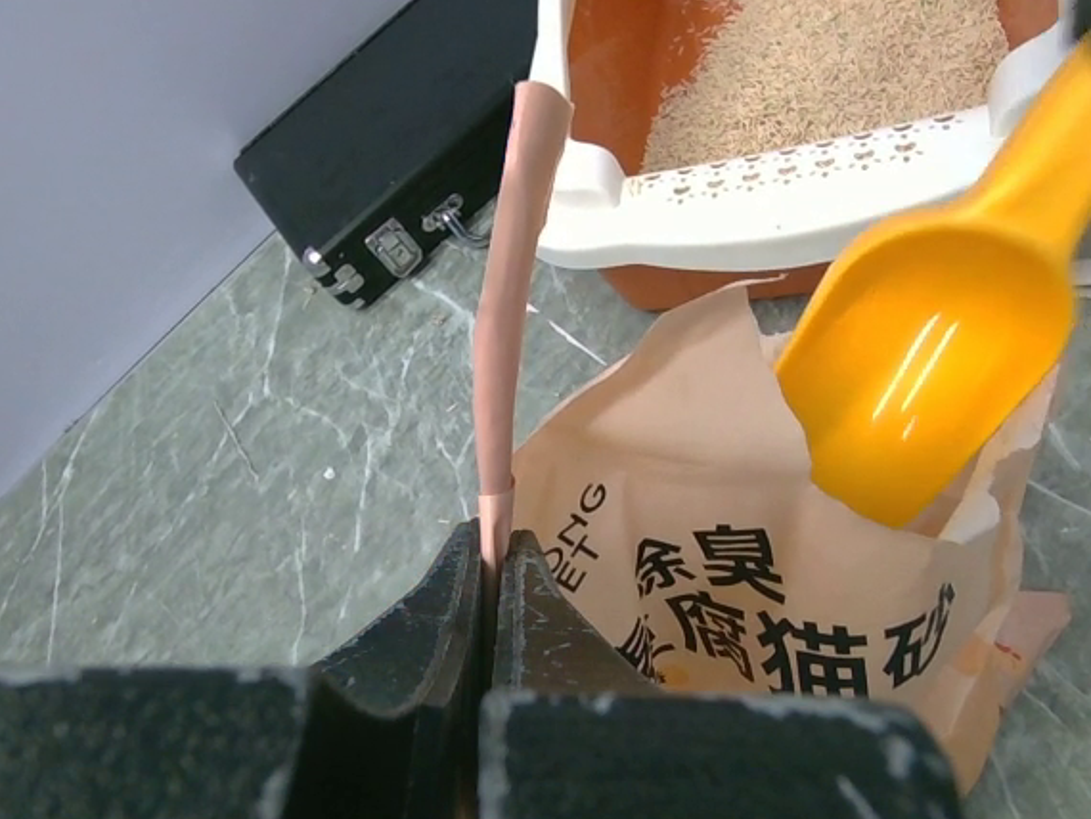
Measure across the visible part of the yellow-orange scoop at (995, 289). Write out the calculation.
Physical size ≈ 4.8 cm
Endpoints: (909, 213), (1063, 348)
Size in the image = sqrt((1063 - 909)^2 + (348 - 213)^2) = 205 px
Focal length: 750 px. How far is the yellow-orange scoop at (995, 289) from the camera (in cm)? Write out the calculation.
Depth = focal length * physical size / size in the image = 750 * 4.8 / 205 = 17.6 cm
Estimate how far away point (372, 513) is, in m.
0.491
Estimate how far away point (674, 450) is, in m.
0.161
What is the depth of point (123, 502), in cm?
60.3
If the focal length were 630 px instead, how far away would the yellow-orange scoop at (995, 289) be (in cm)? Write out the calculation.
Depth = focal length * physical size / size in the image = 630 * 4.8 / 205 = 14.8 cm
